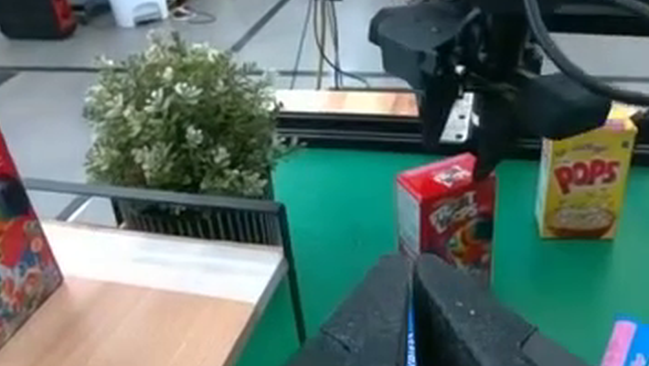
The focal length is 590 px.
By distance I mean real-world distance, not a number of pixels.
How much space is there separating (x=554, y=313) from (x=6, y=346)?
41.0 centimetres

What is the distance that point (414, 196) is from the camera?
448 millimetres

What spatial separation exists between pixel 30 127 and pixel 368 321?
10.034 feet

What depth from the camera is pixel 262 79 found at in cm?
50.0

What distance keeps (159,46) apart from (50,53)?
352.4 cm

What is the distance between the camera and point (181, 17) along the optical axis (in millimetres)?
3983

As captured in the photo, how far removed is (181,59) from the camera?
0.46m

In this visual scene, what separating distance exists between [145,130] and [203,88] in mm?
54

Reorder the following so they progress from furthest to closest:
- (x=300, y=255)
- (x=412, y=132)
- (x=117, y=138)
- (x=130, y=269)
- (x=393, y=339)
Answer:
(x=412, y=132)
(x=300, y=255)
(x=117, y=138)
(x=130, y=269)
(x=393, y=339)

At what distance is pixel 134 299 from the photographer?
354 millimetres

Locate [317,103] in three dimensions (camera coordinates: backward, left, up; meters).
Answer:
(-0.878, 0.010, 0.117)

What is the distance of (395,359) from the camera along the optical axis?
2.61 inches

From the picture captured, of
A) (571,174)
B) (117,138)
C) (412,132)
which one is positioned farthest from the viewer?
(412,132)

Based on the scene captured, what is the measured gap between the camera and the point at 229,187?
44.7 cm

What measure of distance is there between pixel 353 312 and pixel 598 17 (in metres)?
1.08

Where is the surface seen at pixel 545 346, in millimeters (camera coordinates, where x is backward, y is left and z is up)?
(-69, -26, -19)

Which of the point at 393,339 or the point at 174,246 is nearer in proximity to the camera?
the point at 393,339

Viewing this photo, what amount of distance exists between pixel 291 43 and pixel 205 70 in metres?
3.08

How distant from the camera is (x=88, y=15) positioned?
13.513 feet

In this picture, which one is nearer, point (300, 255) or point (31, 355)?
point (31, 355)

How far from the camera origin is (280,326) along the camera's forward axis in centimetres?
52.4

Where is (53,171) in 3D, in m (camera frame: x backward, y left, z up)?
(-2.431, 1.084, 0.048)

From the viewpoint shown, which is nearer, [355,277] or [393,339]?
[393,339]
